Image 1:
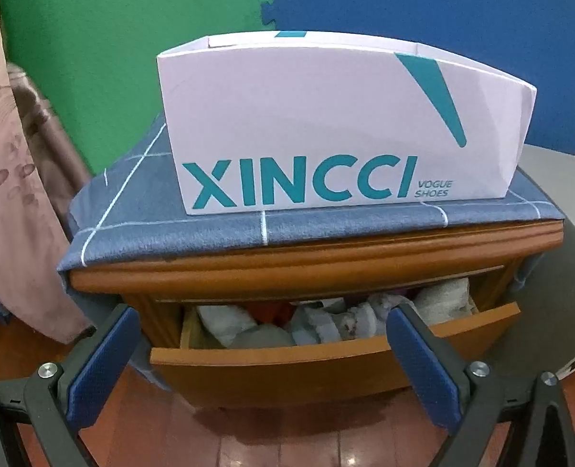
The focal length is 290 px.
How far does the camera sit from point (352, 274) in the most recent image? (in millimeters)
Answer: 188 mm
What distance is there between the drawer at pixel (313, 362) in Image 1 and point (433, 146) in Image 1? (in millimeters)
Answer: 189 mm
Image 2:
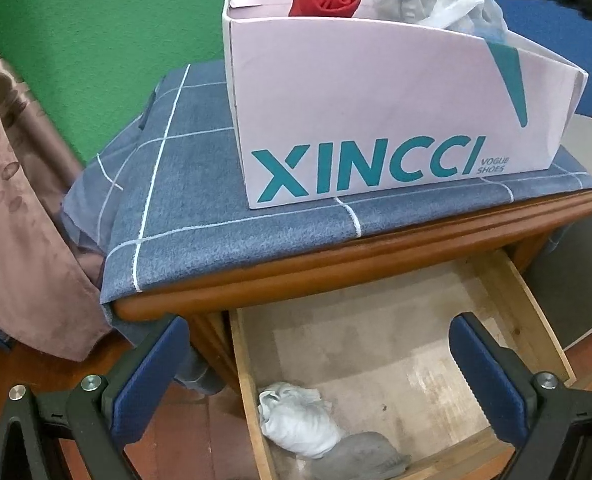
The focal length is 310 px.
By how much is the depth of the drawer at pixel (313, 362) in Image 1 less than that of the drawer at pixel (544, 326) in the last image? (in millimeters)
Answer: 57 mm
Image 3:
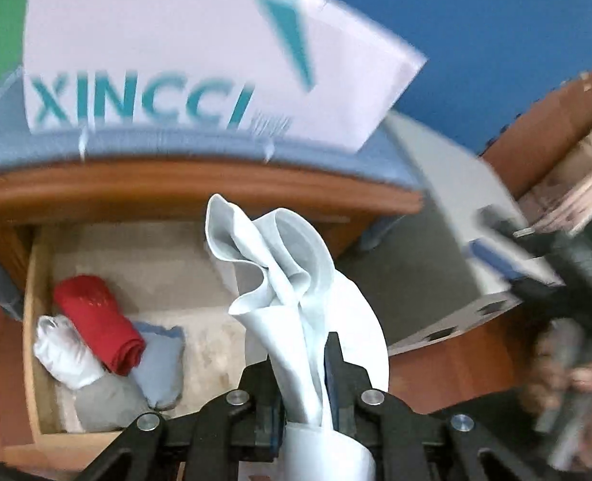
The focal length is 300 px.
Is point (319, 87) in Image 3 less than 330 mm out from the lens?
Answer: yes
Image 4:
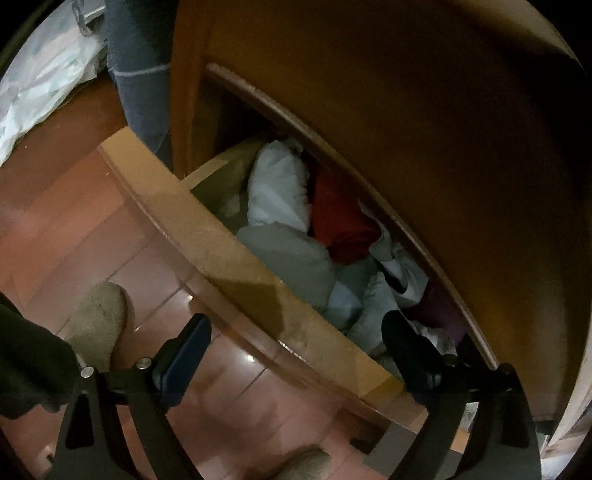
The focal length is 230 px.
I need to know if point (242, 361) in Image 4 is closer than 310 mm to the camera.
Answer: yes
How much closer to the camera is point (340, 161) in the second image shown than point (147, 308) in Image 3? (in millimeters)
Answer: 150 mm
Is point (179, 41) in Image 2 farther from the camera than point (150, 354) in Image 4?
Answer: yes
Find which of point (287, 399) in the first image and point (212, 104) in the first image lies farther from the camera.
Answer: point (287, 399) in the first image
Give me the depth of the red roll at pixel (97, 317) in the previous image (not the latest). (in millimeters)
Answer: 242 mm
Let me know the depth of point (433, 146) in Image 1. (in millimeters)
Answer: 183 mm
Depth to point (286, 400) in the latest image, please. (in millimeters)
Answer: 170 mm
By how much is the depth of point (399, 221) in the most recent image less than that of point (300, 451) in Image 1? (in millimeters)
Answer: 344 mm
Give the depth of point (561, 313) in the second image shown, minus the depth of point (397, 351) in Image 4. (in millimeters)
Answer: 292 mm
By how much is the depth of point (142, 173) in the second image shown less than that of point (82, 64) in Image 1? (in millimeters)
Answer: 217 mm
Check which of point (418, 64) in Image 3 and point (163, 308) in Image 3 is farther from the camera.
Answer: point (163, 308) in Image 3
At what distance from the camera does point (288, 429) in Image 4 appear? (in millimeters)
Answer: 161 mm
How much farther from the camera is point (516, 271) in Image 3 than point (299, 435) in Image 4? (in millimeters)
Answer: 56 mm
